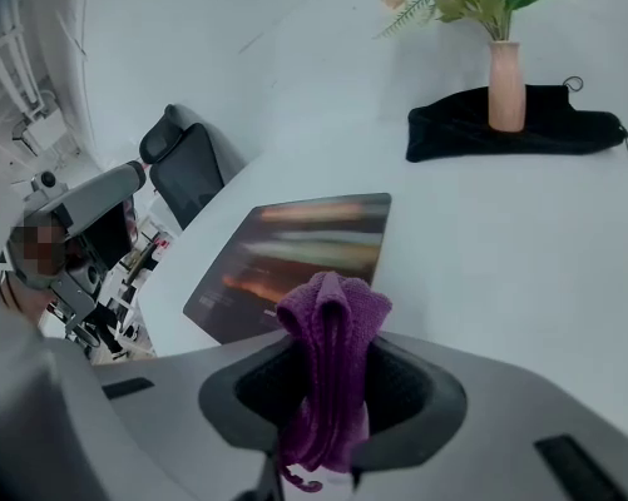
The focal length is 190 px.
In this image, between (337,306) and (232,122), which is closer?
(337,306)

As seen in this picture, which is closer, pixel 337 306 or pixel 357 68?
pixel 337 306

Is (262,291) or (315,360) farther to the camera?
(262,291)

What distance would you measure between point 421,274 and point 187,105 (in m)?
0.97

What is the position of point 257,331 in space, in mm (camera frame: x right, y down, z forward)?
(-52, 74, 167)

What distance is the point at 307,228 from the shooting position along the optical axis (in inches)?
8.76

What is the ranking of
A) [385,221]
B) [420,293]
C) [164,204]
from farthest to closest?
[164,204] > [385,221] > [420,293]

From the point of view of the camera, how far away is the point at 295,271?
0.19 meters

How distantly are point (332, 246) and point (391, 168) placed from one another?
0.474ft

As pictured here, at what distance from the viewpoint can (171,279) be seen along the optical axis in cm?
33.5

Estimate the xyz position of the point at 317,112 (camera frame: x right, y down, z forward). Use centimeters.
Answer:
(0.1, -36.9, 43.3)

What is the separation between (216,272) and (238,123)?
0.58m

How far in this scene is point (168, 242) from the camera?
161.7cm

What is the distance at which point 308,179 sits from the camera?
312 mm

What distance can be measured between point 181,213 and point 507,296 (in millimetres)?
1211

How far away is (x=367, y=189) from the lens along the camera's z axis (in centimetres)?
22.3

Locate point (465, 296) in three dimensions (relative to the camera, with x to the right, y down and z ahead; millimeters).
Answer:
(104, 34, 106)

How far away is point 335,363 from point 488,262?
0.13 m

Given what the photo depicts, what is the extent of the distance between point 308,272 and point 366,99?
0.43 metres

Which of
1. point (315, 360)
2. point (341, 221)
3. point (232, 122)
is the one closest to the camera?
point (315, 360)

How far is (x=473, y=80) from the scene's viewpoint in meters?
0.21

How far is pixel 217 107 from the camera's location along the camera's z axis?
544 millimetres

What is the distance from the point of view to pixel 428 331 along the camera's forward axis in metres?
0.11
